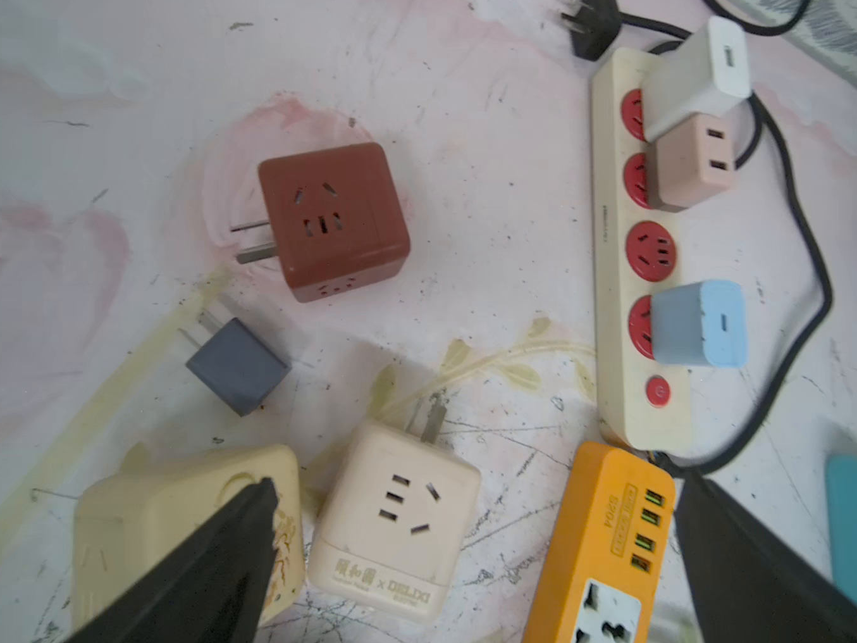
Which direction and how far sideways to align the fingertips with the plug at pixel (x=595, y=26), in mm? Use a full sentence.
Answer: I need to move sideways to line up with the plug at pixel (x=595, y=26), and the move is 83 millimetres right.
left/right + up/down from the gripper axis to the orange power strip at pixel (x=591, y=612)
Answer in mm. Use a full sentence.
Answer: The in-plane displacement from the gripper axis to the orange power strip at pixel (x=591, y=612) amounts to 56 millimetres right and 152 millimetres down.
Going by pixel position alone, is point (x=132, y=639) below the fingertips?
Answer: Yes.
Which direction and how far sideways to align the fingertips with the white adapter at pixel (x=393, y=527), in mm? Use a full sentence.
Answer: I need to move sideways to line up with the white adapter at pixel (x=393, y=527), and the move is 34 millimetres left.
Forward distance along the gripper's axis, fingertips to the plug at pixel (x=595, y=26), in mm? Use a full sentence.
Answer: The axial distance from the jaws to the plug at pixel (x=595, y=26) is 280 millimetres.
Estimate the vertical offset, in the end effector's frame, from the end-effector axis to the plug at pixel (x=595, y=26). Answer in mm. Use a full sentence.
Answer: For the arm to point straight at the plug at pixel (x=595, y=26), its up/down shift in gripper coordinates is 93 millimetres up.
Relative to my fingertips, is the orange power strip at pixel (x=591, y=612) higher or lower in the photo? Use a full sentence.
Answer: The orange power strip at pixel (x=591, y=612) is lower in the photo.
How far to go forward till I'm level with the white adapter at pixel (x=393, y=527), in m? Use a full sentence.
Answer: The along-axis distance from the fingertips to the white adapter at pixel (x=393, y=527) works out to 0.045 metres.
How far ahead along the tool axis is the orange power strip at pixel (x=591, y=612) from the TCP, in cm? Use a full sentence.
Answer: Projected onto the approach axis, the distance from the fingertips to the orange power strip at pixel (x=591, y=612) comes to 5.4 centimetres.
